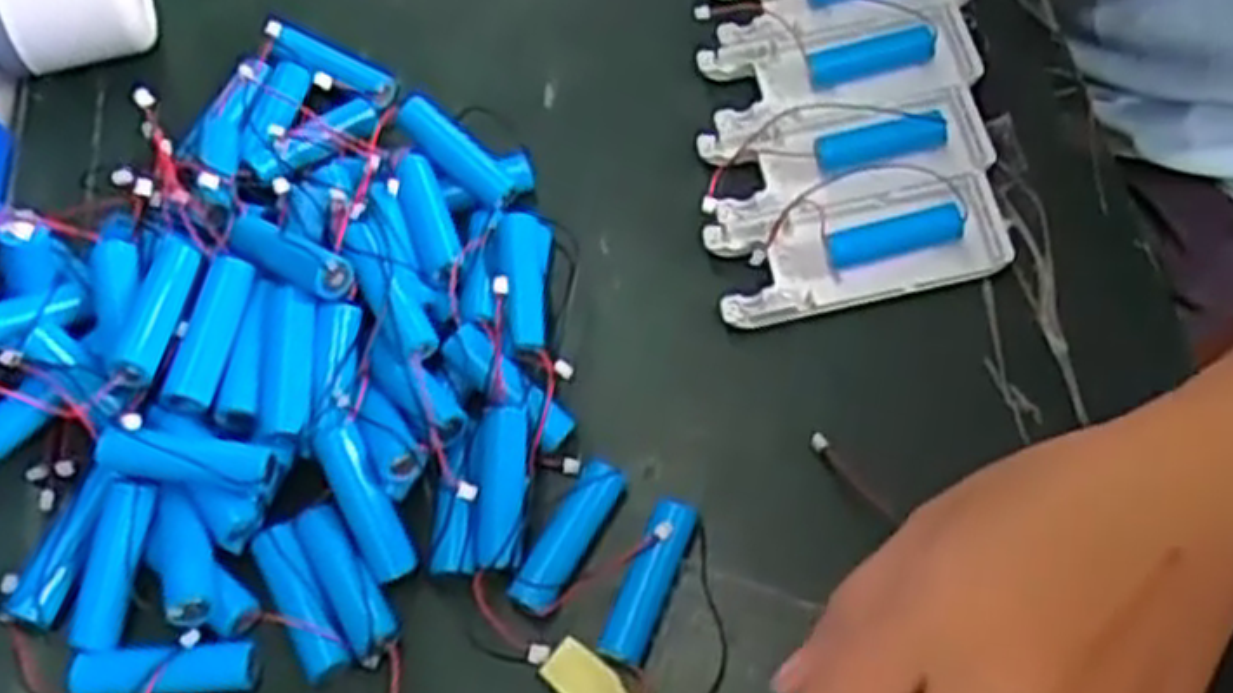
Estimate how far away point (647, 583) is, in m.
0.386
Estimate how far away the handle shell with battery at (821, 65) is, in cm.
48.4
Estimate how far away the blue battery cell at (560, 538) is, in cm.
40.3
